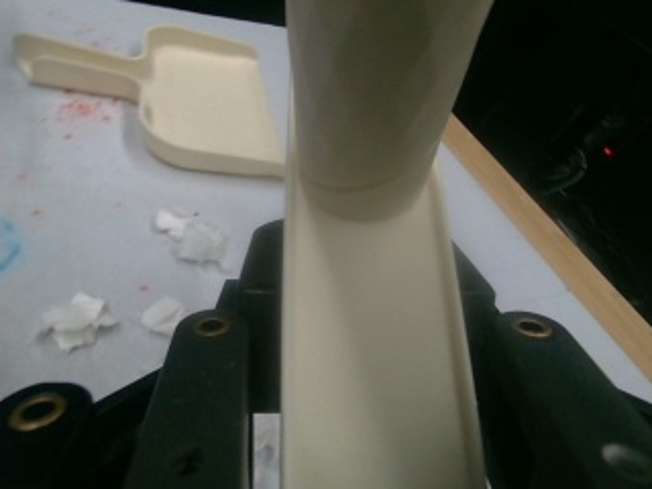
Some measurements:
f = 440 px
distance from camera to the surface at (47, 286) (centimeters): 20.5
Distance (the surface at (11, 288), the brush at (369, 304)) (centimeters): 19.4
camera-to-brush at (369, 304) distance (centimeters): 7.8
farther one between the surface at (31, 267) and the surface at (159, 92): surface at (159, 92)
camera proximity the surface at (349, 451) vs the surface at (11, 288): surface at (349, 451)
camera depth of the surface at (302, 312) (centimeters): 7.7
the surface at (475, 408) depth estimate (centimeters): 6.8
